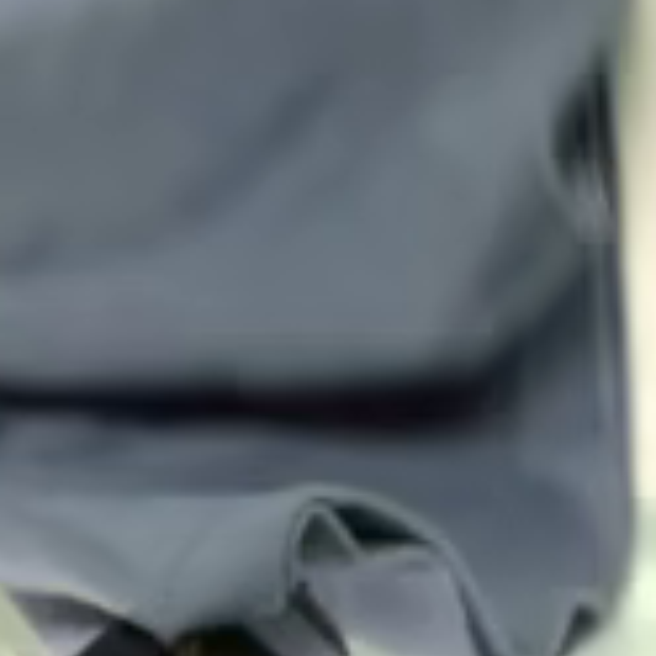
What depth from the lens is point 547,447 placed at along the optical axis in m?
0.238

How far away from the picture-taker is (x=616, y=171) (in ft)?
0.716

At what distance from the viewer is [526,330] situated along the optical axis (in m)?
0.232

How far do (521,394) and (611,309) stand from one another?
0.079 feet

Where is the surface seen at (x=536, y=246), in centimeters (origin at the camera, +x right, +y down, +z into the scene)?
(3.7, -1.4, 22.4)

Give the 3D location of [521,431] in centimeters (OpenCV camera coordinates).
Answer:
(3.7, 2.0, 24.0)

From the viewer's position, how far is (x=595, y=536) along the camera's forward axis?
23.7 centimetres

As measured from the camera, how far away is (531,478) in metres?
0.241

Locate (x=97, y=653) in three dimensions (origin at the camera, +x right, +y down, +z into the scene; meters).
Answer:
(-0.031, 0.044, 0.161)

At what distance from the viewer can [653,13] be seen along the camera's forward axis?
208mm

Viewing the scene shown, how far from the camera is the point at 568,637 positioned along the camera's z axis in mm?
245

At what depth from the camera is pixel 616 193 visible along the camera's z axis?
0.219 meters

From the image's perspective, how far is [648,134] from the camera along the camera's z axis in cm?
21.4
